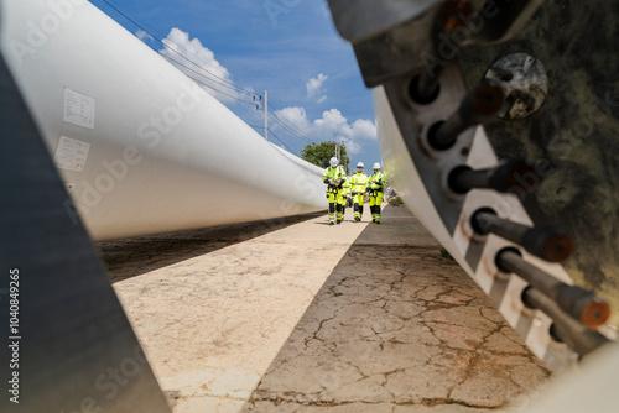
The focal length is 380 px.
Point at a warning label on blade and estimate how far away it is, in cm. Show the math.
Location: (78, 109)
Opposite edges: (66, 88), (90, 127)
Size in the image = √((90 - 66)² + (127 - 88)²) = 46 px
Physical size ≈ 42.4 cm
Distance from the camera = focal length × physical size / size in the image = 380 × 42.4 / 46 = 350.3 cm
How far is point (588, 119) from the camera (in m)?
1.964
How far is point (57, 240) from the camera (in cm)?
179.0
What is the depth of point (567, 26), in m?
1.930
